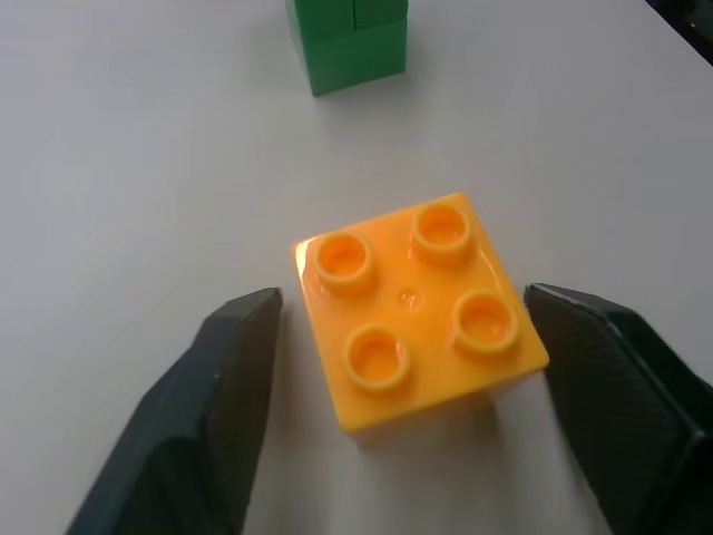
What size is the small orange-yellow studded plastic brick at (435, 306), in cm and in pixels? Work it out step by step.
Real span ≈ 3.5 cm
Edge pixels: (317, 342), (510, 284)
Span in the image = √((510 - 317)² + (342 - 284)²) = 202 px
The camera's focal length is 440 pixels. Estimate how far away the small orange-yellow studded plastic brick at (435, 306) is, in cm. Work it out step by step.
Depth = focal length × real span / span in the image = 440 × 3.5 / 202 = 7.6 cm
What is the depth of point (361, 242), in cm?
7.9
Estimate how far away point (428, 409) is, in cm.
7.5
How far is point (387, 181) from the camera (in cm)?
11.8
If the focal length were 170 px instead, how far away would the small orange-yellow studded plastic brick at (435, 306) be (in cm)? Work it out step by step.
Depth = focal length × real span / span in the image = 170 × 3.5 / 202 = 2.9 cm
